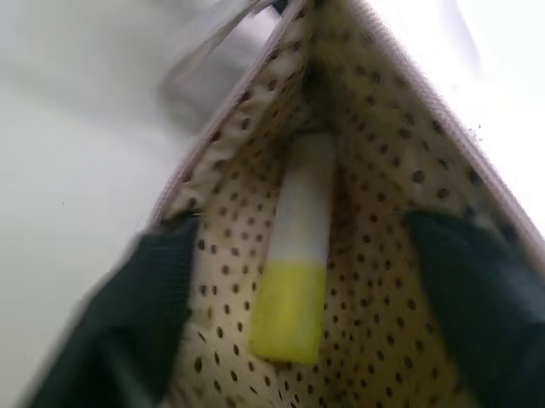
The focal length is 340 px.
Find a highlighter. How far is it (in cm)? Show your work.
Position in the image: (293, 280)
Endpoints: (270, 244), (328, 250)
Size in the image = sqrt((328 - 270)^2 + (250 - 244)^2) = 58 px
Real size ≈ 2.1 cm
Depth = focal length * real size / size in the image = 340 * 2.1 / 58 = 12.3 cm
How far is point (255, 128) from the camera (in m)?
0.100
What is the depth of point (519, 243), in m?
0.069
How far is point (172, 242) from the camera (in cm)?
7.6
